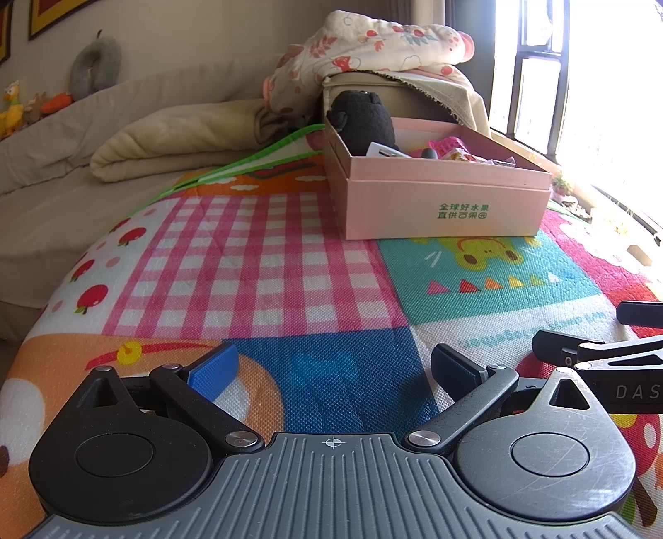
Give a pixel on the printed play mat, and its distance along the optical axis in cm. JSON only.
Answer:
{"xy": [256, 265], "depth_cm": 21.8}

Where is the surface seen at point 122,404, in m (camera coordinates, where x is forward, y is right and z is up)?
(0.065, -0.057, -0.036)

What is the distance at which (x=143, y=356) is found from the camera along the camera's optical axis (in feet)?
0.483

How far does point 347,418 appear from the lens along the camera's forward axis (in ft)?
0.423

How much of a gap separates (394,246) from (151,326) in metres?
0.184

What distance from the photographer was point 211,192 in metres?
0.322

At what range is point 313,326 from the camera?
0.568 ft

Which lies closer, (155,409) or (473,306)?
(155,409)

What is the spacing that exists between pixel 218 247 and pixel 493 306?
20.8cm

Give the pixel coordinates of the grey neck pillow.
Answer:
[96, 61]

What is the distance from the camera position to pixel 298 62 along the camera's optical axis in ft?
1.465

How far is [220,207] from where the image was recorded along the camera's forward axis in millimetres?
291

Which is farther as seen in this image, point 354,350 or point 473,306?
point 473,306

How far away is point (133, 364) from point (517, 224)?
1.050 ft

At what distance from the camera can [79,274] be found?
0.692 feet

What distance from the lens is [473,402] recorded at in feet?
0.241

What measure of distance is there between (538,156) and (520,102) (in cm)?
75.6

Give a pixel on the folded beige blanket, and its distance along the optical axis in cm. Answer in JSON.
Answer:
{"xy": [179, 141], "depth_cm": 54.8}

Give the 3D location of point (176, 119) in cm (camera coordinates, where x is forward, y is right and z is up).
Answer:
(56.4, -34.7, 34.3)

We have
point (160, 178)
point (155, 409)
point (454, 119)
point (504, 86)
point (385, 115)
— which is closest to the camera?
point (155, 409)
